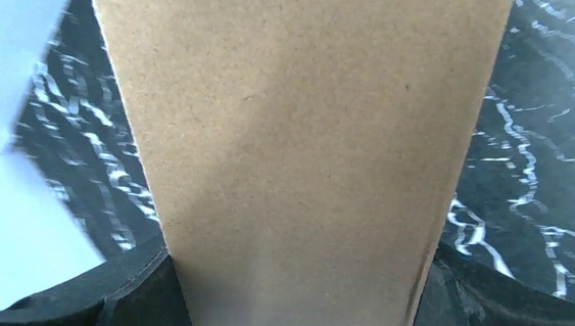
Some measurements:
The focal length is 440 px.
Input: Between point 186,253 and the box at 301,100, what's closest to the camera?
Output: the box at 301,100
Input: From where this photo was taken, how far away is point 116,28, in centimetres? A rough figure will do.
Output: 7 centimeters
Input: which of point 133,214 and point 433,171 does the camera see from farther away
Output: point 133,214
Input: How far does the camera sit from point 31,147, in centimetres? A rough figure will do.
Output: 62 centimeters
